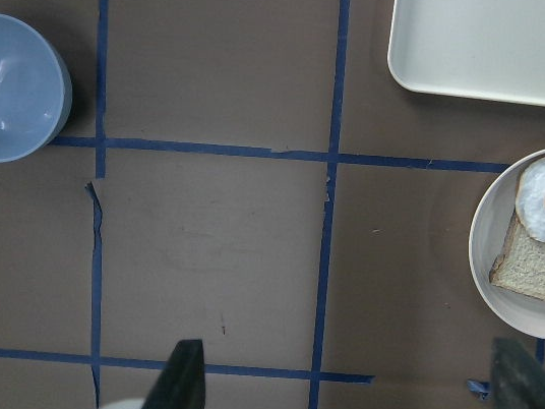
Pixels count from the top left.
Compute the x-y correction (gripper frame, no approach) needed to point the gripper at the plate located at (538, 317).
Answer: right 225 mm, then down 120 mm
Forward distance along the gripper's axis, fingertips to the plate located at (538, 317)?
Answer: 317 mm
